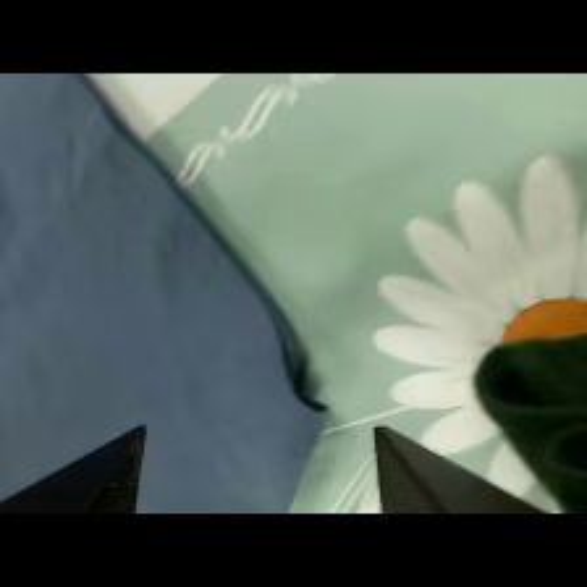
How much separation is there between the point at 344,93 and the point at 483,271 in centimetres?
7.3

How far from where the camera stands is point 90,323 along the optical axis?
0.991ft

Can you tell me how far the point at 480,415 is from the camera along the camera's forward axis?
213mm

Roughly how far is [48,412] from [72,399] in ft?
0.083

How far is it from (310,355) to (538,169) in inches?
4.18

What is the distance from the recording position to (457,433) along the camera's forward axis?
22.2 cm

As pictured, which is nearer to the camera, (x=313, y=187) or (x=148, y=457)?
(x=313, y=187)

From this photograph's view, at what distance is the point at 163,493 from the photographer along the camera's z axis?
0.322m

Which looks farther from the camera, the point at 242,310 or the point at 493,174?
the point at 242,310

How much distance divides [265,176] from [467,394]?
107mm

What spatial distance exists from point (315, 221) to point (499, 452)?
106 mm

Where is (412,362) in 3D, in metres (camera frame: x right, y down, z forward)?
(0.058, 0.013, 0.220)

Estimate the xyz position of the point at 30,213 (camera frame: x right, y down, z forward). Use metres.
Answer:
(-0.110, -0.055, 0.294)

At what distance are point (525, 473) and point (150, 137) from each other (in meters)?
0.189

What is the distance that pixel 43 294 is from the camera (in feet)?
1.022

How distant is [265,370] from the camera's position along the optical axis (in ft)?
0.839

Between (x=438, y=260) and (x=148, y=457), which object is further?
(x=148, y=457)

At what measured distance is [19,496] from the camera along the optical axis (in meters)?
0.140

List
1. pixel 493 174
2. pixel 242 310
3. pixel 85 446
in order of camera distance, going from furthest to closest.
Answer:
pixel 85 446
pixel 242 310
pixel 493 174

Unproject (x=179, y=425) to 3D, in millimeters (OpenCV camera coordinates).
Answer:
(-37, 49, 297)

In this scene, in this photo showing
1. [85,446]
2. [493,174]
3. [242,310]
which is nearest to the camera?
[493,174]

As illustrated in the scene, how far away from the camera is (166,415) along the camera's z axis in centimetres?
29.9

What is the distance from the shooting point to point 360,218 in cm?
20.9
